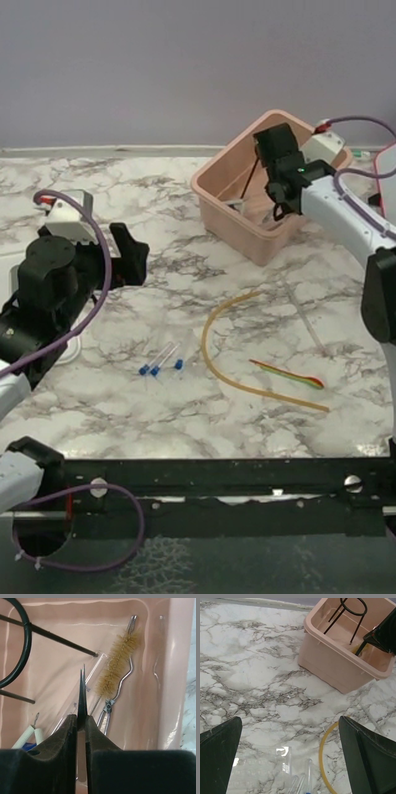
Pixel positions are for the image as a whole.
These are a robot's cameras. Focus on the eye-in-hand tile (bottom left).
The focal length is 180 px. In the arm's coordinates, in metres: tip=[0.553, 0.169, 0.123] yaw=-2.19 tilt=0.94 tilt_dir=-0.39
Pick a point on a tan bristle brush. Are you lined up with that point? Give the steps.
Tan bristle brush: pixel (117, 663)
Spot straight below the gripper: (105, 713)
Error right in the image ≈ 0.019 m
Error up in the image ≈ 0.064 m
Image right, in the arm's axes = (cos(yaw), sin(yaw)) = (cos(-2.19), sin(-2.19)) = (-0.580, -0.814)
Image up, in the arm's axes = (-sin(yaw), cos(yaw)) = (0.814, -0.580)
Move = error right × image right + error up × image up = 0.019 × (-0.580, -0.814) + 0.064 × (0.814, -0.580) = (0.041, -0.053) m
New position = tip + move = (0.553, 0.169) + (0.041, -0.053) = (0.594, 0.116) m
Distance to move = √(0.041² + (-0.053)²) = 0.067 m
Lined up (within 0.02 m)? 0.067 ≥ 0.02, so no
